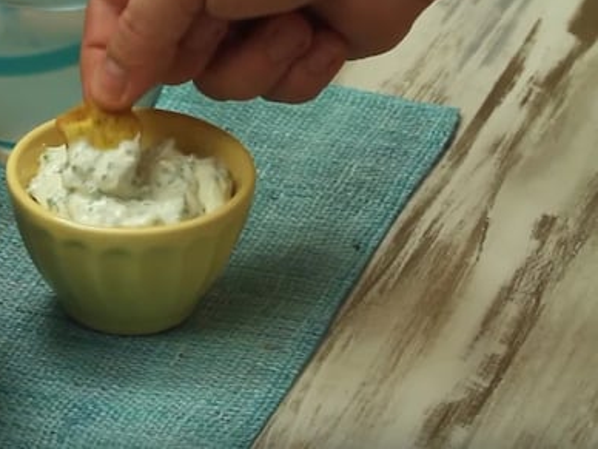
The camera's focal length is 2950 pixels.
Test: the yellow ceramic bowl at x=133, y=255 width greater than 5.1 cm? Yes.
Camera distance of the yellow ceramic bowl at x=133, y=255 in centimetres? About 103.2 cm from the camera.
